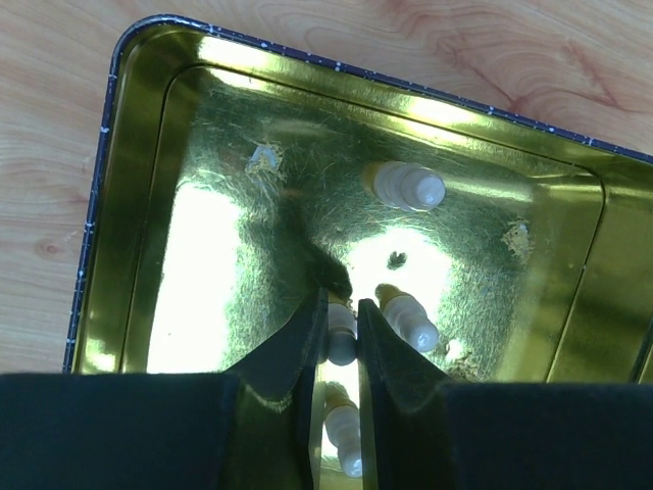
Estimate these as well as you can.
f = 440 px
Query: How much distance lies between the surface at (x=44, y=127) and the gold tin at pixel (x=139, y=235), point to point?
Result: Straight line: 5cm.
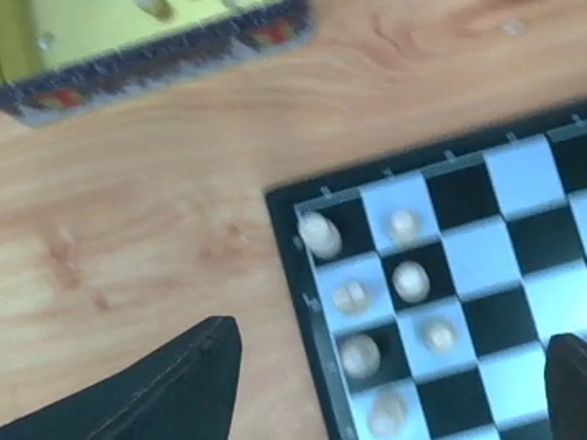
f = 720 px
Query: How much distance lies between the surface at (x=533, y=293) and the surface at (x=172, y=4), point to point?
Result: Straight line: 24cm.
